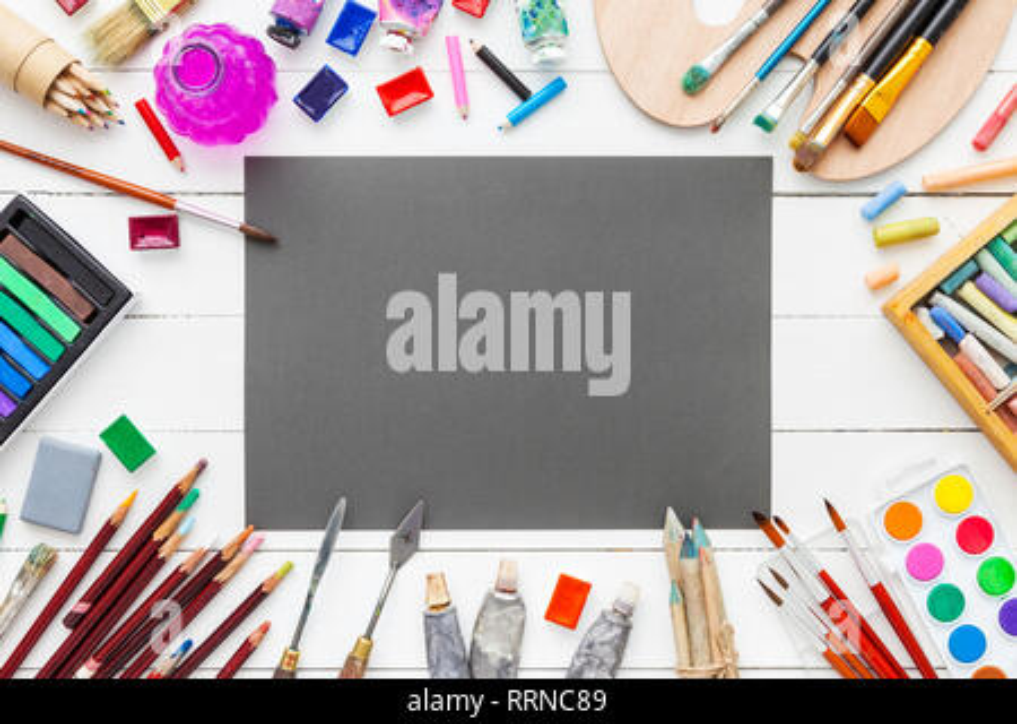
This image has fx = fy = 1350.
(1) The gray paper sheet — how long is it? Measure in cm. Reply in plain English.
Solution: The length of the gray paper sheet is about 29.5cm.
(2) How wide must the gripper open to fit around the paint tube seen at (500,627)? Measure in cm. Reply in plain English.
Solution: Edge to edge, the paint tube seen at (500,627) spans 2.6cm.
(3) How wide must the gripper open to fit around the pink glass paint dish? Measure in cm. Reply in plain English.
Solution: The pink glass paint dish has a width of 6.8cm.
